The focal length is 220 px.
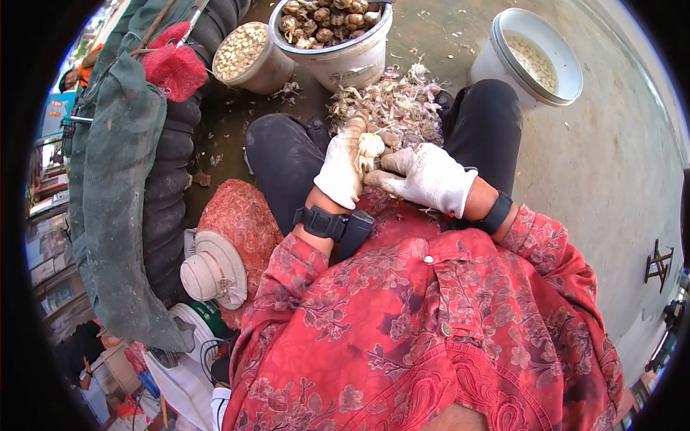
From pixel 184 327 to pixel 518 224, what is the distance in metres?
1.084

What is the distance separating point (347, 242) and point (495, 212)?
7.88 inches

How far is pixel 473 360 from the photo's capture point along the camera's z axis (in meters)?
0.128

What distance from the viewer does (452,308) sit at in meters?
0.166

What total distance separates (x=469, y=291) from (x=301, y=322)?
162 millimetres

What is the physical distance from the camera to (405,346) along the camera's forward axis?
160 millimetres

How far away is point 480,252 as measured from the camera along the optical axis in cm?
21.3

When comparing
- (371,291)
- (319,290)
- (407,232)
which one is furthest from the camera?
(407,232)

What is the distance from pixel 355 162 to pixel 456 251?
16.4cm

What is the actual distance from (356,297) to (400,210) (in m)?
0.180

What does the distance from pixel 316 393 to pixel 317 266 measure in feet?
0.574

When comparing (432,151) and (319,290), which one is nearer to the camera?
(319,290)

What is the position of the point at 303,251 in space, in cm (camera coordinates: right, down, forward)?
(-7.7, 4.3, 28.5)

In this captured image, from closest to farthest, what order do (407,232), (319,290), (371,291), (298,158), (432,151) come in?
(371,291) < (319,290) < (432,151) < (407,232) < (298,158)

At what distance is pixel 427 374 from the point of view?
12.1 cm

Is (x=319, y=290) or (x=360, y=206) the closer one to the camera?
(x=319, y=290)

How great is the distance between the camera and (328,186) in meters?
0.274

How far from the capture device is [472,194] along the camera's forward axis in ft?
0.789

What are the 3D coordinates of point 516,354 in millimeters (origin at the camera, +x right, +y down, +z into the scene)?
(124, 110, 120)

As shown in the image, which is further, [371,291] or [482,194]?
[482,194]

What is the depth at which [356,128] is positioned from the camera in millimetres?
279

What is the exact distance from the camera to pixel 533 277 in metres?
0.204

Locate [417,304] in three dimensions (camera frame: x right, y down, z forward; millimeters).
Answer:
(52, 80, 191)
